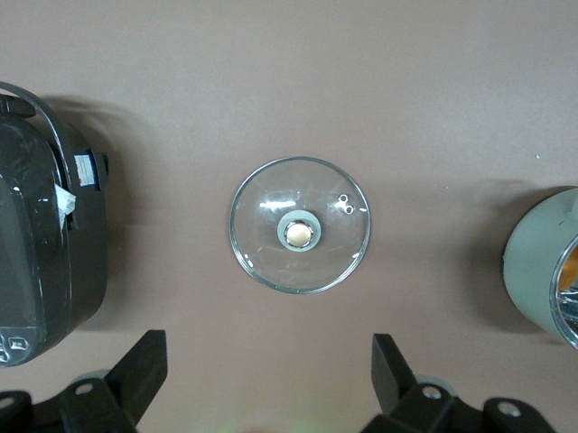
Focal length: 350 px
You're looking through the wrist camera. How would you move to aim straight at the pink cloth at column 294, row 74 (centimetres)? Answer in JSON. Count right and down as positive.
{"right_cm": null, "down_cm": null}
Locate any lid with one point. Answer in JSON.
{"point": [301, 235]}
